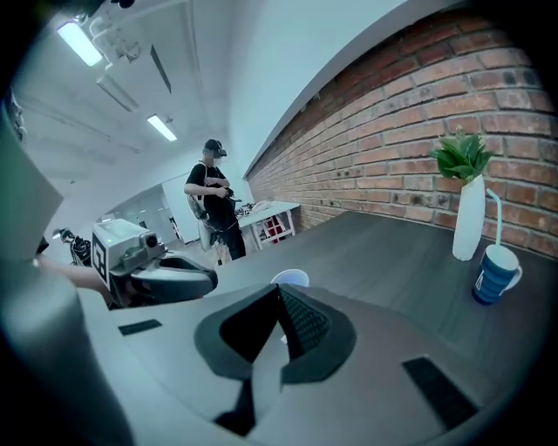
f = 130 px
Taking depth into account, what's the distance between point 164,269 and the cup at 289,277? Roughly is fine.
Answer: Measured point to point, point 164,269 and the cup at 289,277 are 225 millimeters apart.
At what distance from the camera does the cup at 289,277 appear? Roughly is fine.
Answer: From the lens, the cup at 289,277 is about 266 millimeters away.
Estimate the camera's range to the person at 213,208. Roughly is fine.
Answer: Relative to the camera, the person at 213,208 sits at a depth of 1255 millimeters.
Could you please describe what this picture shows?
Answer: A wide-angle view past a gripper's jaws shows a dark table with a white cup, a blue cup and a white vase of green leaves, with a person in black standing in the room behind.
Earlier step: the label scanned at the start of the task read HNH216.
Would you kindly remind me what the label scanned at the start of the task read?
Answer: HNH216
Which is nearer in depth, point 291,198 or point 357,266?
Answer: Comparing point 291,198 and point 357,266, the smaller distance from the camera belongs to point 357,266.
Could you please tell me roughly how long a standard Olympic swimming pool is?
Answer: 50 metres
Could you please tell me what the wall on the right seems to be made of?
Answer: Reddish-brown brick
